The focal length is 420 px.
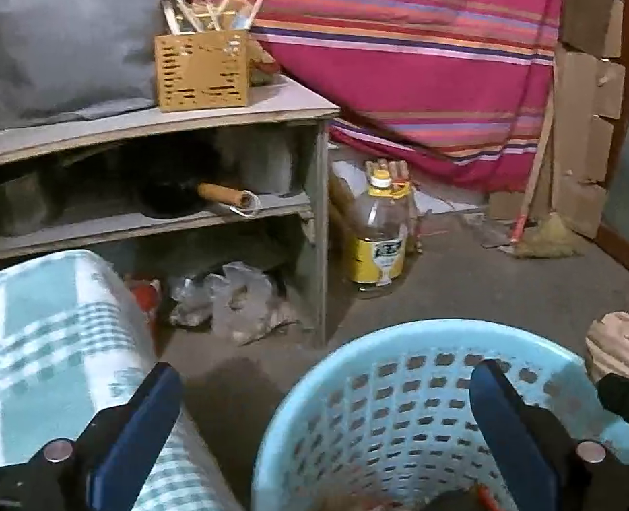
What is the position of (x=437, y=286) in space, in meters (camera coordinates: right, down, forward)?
(0.357, 0.090, 1.174)

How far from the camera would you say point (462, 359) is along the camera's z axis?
295 mm

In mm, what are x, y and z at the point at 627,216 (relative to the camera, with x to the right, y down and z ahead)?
(1162, -148, 1223)

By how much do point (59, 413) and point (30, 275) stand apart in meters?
0.188

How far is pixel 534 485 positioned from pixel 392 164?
44.68 inches

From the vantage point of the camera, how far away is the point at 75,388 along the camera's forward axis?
0.809 ft

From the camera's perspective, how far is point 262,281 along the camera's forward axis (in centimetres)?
89.6

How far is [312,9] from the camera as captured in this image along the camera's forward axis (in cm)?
87.4

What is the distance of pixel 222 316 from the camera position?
0.916 metres

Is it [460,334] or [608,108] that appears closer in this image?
[460,334]

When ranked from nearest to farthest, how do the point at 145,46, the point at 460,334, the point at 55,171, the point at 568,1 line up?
the point at 460,334 < the point at 145,46 < the point at 55,171 < the point at 568,1

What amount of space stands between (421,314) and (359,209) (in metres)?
0.325

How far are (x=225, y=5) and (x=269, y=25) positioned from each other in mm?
216

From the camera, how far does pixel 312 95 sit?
0.737 m

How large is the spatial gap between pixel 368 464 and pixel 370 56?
96.1 cm

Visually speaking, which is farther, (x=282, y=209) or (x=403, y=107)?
(x=403, y=107)

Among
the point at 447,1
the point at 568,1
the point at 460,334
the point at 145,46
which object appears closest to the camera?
the point at 460,334

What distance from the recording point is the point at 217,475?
0.230 metres

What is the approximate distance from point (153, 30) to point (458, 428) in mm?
723

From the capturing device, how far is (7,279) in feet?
1.113

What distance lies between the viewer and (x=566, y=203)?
137.4 cm

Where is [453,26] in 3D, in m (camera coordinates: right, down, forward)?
(0.391, -0.651, 1.004)

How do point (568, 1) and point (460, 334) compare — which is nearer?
point (460, 334)
